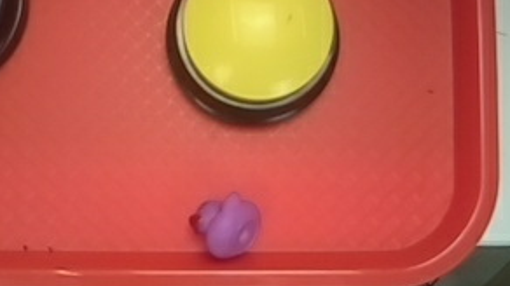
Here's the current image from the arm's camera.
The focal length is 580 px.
Before I do anything, I need to know how wide the toy at x=229, y=224 is.
3.0 cm
